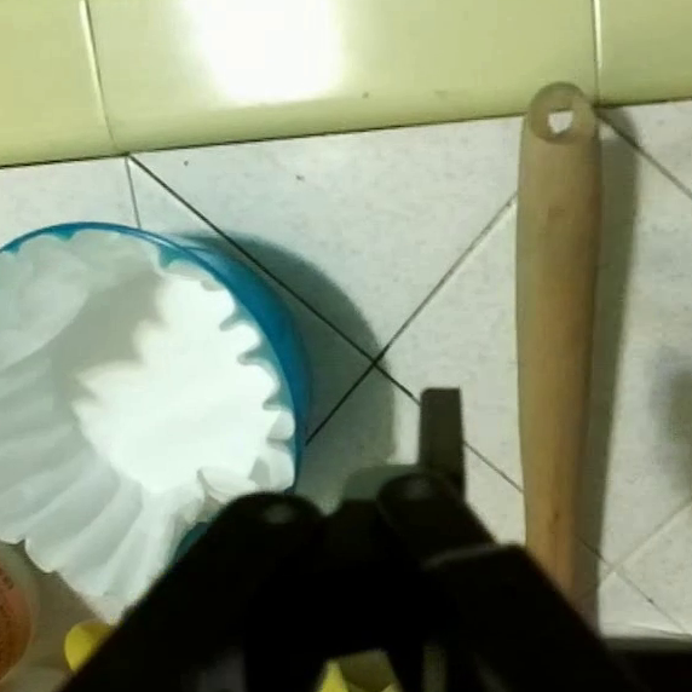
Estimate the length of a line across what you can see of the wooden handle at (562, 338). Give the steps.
True span ≈ 2.3 cm
Opposite edges: (517, 337), (592, 340)
Span in the image = √((592 - 517)² + (340 - 337)²) = 75 px
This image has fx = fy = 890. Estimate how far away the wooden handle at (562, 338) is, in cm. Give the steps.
Depth = focal length × true span / span in the image = 890 × 2.3 / 75 = 27.3 cm
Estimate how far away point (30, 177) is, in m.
0.304
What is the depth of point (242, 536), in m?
0.113
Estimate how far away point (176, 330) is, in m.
0.308
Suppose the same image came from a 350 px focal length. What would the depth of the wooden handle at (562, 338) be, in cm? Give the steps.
Depth = focal length × true span / span in the image = 350 × 2.3 / 75 = 10.7 cm
